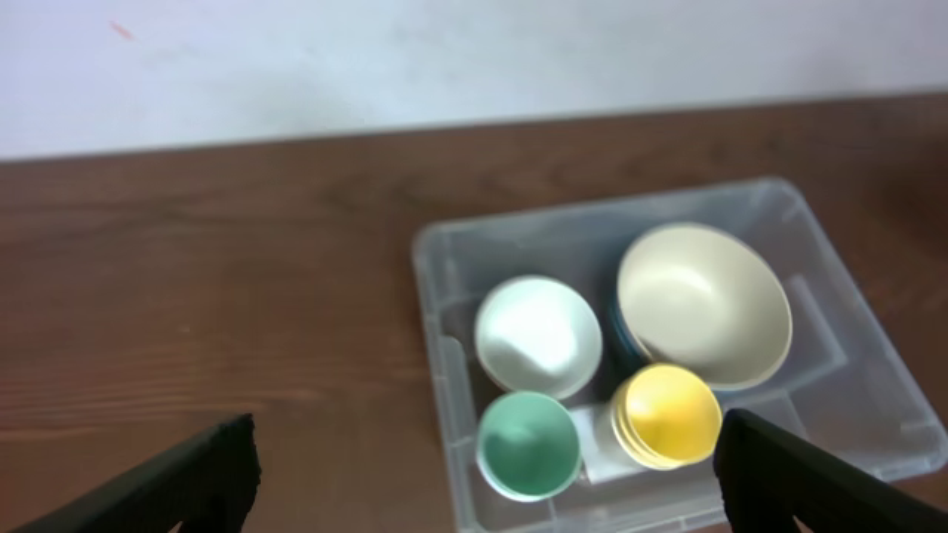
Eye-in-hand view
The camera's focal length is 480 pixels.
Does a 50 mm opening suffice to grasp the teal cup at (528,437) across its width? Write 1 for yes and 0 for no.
0
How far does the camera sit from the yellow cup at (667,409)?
approx. 420 mm
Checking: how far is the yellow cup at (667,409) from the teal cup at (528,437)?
approx. 130 mm
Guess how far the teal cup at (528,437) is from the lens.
approx. 391 mm
